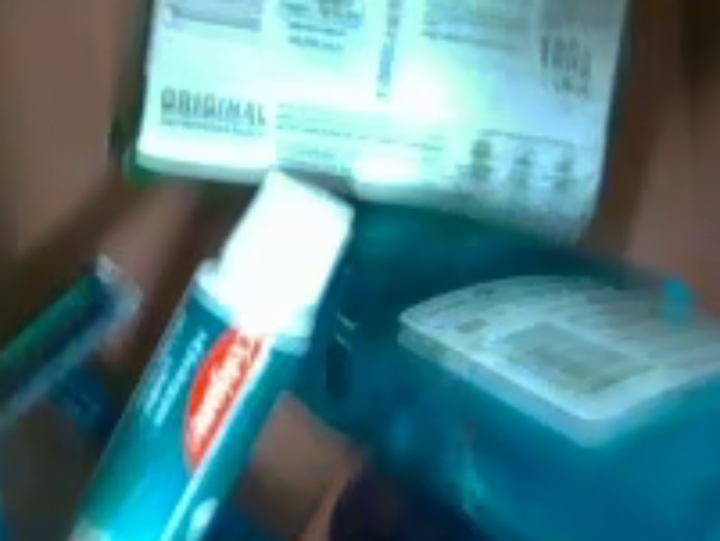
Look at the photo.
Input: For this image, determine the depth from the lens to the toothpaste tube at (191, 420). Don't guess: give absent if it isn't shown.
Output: 18.8 centimeters or so.
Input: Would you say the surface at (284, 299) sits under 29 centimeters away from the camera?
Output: Yes
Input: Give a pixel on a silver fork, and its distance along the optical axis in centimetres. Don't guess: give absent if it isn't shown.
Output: absent
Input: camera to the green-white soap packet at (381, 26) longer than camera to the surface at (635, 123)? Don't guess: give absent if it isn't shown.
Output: No
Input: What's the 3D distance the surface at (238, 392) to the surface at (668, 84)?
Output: roughly 12.0 centimeters
